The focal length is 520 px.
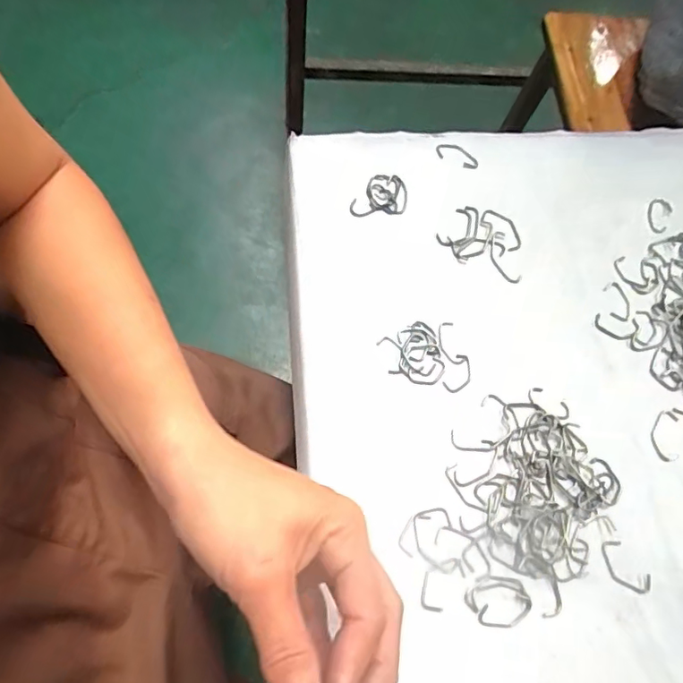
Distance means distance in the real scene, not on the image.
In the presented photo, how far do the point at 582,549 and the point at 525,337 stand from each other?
15.2 cm

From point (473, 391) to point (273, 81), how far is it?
52.95 inches

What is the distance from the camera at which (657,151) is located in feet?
1.536

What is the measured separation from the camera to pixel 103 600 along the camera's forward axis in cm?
37.4

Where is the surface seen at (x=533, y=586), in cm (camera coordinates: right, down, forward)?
(12.0, 15.4, 32.2)

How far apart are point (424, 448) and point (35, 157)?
0.931 ft

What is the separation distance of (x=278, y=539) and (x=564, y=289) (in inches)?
12.41

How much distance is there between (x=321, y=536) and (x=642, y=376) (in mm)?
304

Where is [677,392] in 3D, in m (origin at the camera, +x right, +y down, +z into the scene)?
(0.250, 0.038, 0.387)

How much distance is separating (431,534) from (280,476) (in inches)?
6.23

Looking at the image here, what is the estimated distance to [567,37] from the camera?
0.774 meters

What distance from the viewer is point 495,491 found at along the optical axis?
345mm

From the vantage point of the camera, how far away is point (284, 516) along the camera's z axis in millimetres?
202

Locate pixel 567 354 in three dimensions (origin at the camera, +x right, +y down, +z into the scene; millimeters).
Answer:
(170, 10, 392)

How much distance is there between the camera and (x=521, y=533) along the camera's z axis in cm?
33.5

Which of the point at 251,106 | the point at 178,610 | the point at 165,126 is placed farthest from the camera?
the point at 165,126

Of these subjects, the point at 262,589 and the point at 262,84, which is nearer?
the point at 262,589

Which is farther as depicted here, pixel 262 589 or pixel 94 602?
pixel 94 602

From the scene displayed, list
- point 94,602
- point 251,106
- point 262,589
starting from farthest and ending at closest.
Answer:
1. point 251,106
2. point 94,602
3. point 262,589

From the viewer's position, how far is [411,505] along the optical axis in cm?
33.8

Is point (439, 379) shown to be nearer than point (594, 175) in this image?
Yes

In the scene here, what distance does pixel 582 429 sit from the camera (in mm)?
365

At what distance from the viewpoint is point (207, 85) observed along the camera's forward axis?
165.9 centimetres
